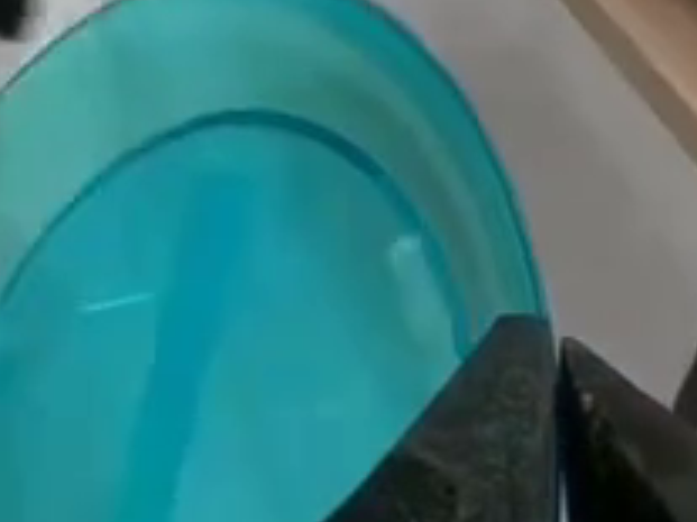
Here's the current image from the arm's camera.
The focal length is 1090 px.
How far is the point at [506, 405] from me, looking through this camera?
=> Around 8.4 cm
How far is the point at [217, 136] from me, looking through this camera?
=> Around 16.8 cm
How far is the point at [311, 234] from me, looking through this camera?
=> Around 15.9 cm
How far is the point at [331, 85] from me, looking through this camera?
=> Around 15.2 cm
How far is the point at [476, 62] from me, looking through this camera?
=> Around 49.1 cm
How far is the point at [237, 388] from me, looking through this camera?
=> Around 16.9 cm
